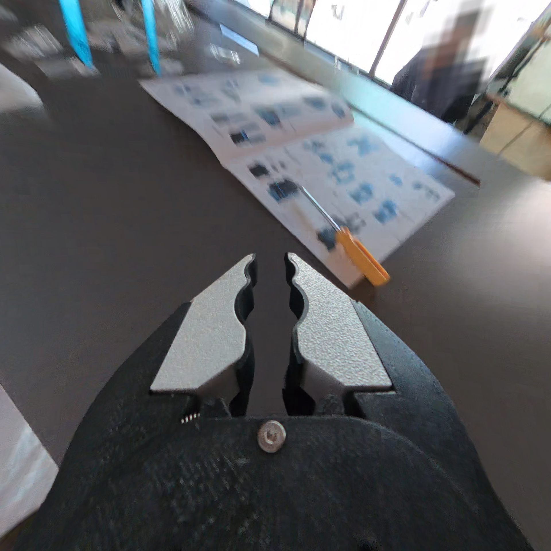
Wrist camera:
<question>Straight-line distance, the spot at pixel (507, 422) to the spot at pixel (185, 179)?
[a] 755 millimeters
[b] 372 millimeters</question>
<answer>[b]</answer>
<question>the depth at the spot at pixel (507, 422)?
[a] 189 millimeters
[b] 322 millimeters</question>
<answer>[a]</answer>
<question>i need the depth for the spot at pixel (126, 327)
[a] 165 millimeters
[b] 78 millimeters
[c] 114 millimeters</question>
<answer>[a]</answer>
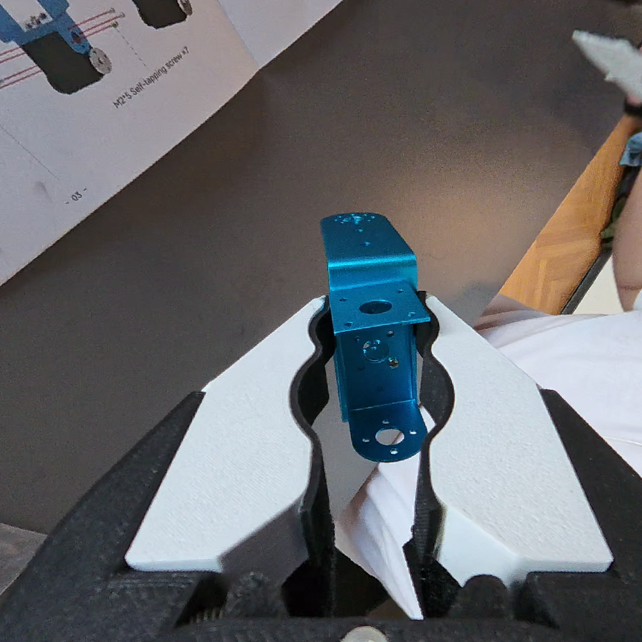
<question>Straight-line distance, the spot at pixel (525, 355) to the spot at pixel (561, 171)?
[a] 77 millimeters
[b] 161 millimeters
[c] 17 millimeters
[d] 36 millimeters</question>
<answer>[b]</answer>
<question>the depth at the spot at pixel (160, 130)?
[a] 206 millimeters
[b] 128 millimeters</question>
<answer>[a]</answer>
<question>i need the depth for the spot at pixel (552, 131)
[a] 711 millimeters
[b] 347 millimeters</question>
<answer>[b]</answer>
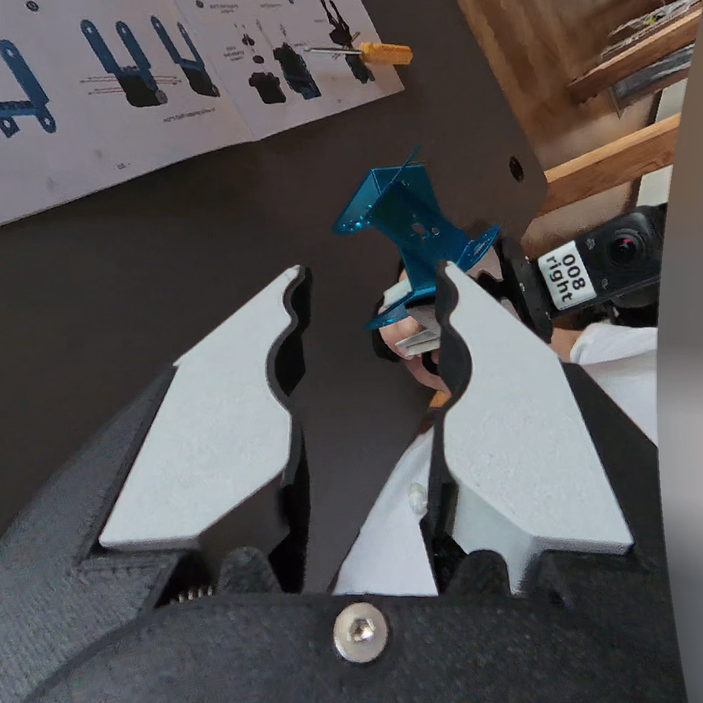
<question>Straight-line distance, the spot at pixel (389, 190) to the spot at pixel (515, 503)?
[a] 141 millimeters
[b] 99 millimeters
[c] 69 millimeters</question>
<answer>[a]</answer>
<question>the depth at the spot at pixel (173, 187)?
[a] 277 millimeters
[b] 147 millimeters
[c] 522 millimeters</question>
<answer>[a]</answer>
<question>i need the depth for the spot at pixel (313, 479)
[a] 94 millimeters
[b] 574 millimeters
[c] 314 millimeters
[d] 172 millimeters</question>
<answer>[c]</answer>
